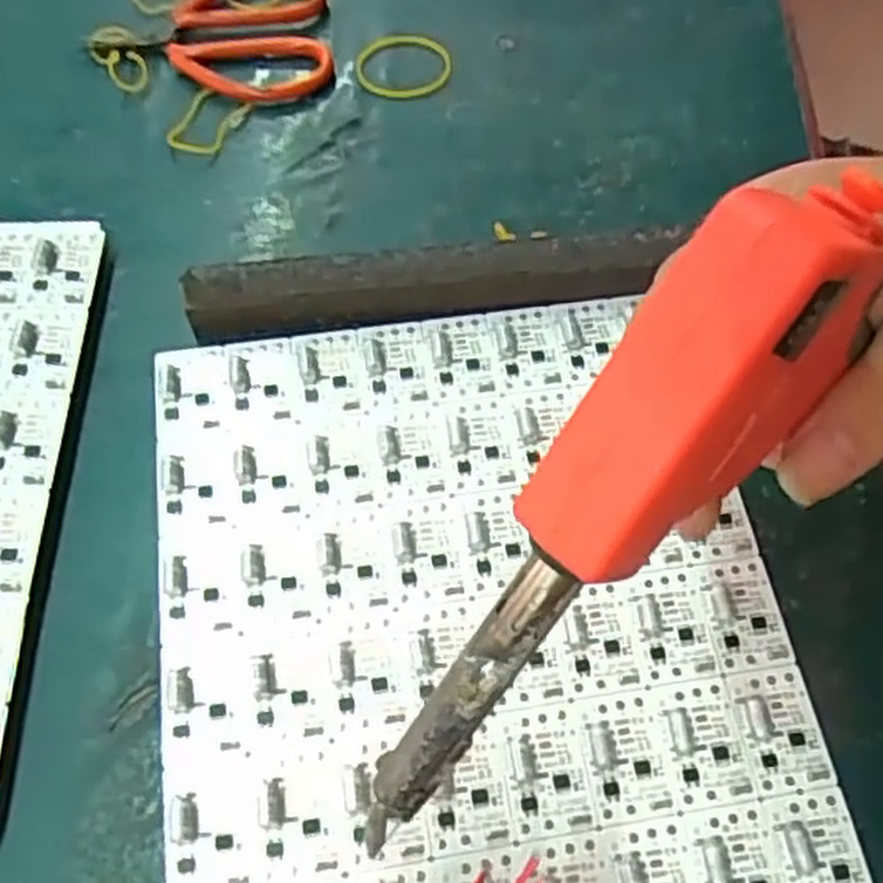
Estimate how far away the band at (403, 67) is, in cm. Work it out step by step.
Endpoints: (352, 68), (453, 68)
True size ≈ 4.7 cm
Size in pixels = 453 − 352 = 101 px
Focal length ≈ 900 px
Depth = focal length × true size ÷ size in pixels = 900 × 4.7 ÷ 101 = 41.9 cm
